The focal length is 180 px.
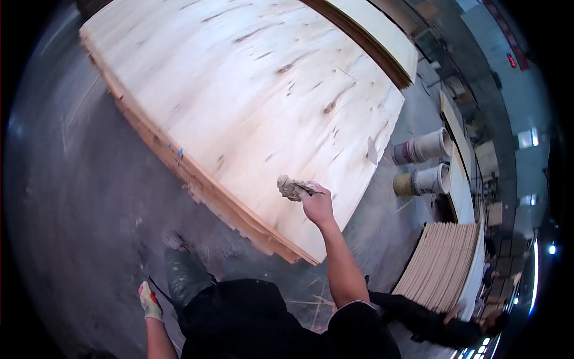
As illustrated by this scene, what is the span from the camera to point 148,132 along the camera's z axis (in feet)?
1.903

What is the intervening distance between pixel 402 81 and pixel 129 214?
2671 millimetres

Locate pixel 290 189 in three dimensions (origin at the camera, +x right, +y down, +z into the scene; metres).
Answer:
(0.021, 0.026, 0.498)

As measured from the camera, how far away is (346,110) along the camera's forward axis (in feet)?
2.657

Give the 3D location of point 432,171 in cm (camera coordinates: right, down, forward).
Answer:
(145.1, -7.4, 134.6)

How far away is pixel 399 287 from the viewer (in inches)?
60.96

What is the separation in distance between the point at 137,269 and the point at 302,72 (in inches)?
68.64

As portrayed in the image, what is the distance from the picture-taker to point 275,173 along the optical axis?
0.668m

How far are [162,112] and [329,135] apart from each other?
2.238 ft

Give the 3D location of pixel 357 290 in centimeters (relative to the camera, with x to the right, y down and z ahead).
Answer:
(18.3, 27.4, 36.8)

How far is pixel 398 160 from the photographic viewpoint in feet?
6.182

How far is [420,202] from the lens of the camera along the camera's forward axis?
1974 millimetres

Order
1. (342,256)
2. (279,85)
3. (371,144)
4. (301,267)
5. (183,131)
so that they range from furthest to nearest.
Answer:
1. (301,267)
2. (371,144)
3. (279,85)
4. (183,131)
5. (342,256)

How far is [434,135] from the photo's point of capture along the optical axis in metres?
1.295

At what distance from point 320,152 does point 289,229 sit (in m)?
0.332

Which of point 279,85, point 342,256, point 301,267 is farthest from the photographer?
point 301,267

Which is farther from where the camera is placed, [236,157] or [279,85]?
[279,85]

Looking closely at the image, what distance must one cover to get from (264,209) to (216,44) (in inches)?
29.17

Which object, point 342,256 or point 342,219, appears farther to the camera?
point 342,219

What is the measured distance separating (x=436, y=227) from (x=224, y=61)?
2691mm

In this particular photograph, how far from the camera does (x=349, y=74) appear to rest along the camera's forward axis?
2.783 ft

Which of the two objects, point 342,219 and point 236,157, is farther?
point 342,219

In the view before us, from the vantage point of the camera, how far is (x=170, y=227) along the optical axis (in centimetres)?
110.7
